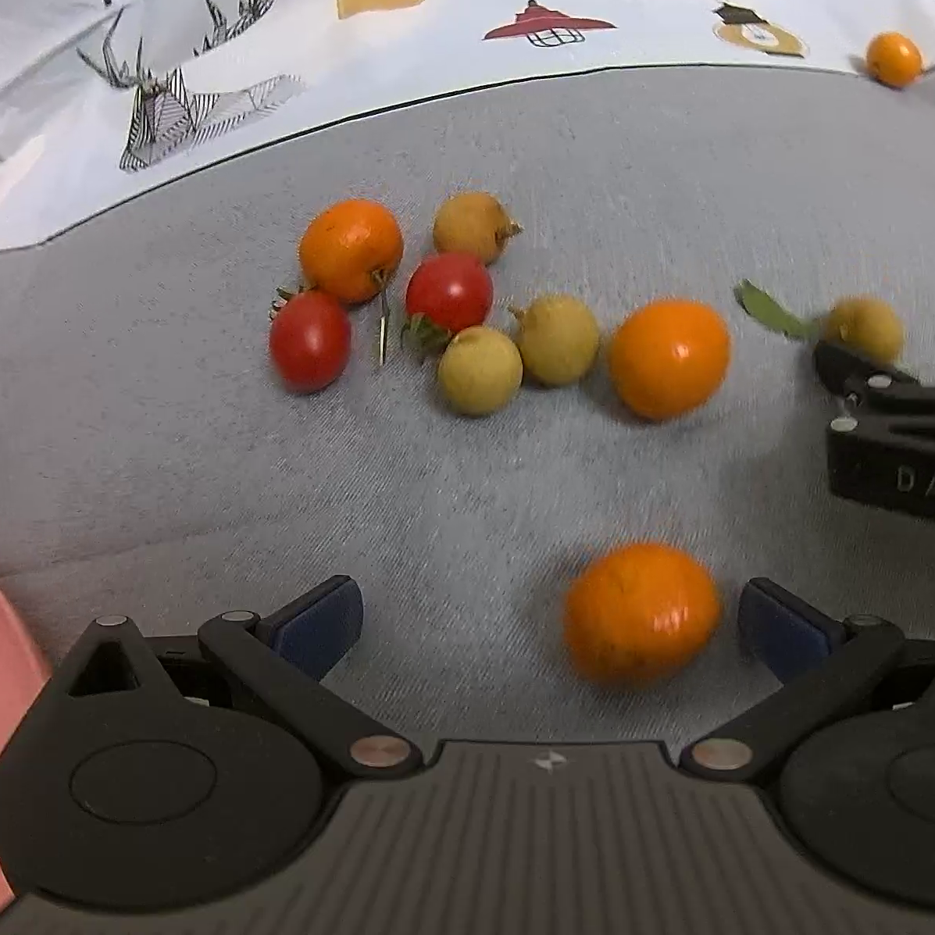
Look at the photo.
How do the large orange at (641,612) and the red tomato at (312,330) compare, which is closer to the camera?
large orange
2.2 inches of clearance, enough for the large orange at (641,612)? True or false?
True.
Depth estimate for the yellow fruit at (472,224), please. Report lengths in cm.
19.0
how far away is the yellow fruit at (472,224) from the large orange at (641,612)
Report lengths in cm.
13.9
